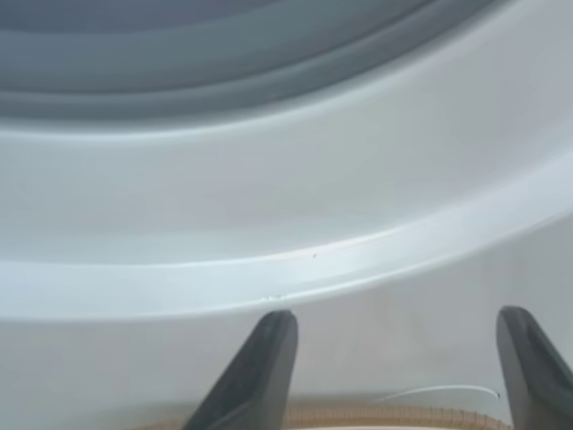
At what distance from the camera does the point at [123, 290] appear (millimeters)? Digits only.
225

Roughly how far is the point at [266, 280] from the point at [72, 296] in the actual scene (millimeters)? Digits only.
80

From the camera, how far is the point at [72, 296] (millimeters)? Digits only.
226

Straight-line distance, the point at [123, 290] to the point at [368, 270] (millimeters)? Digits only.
102

